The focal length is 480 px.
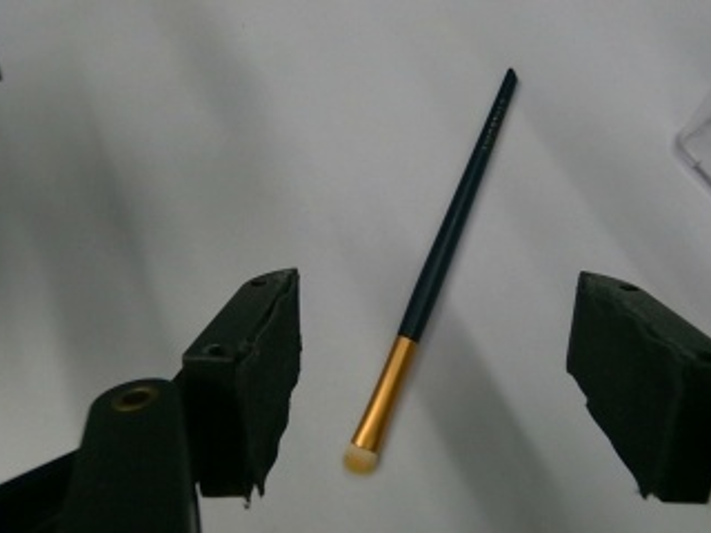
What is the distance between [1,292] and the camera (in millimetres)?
199

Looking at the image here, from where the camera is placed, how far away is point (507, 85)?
0.592 feet

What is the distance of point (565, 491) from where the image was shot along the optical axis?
0.442 ft

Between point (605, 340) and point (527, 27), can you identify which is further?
point (527, 27)

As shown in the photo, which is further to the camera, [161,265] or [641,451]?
[161,265]

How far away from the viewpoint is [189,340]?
17.5cm

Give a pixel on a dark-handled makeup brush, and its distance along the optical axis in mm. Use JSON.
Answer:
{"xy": [441, 254], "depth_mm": 163}

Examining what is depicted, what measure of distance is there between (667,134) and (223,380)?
0.171 metres

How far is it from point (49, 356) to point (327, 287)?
0.107 meters

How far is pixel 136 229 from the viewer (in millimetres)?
196

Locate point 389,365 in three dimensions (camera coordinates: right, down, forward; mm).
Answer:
(11, 31, 153)

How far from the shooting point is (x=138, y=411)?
2.54 inches

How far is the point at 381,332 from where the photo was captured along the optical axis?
0.531 feet

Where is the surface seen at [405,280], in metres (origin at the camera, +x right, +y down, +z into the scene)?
(0.017, 0.005, 0.166)

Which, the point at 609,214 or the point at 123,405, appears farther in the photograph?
the point at 609,214

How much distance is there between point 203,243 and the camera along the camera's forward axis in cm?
18.7

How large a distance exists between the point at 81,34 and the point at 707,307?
0.941 feet
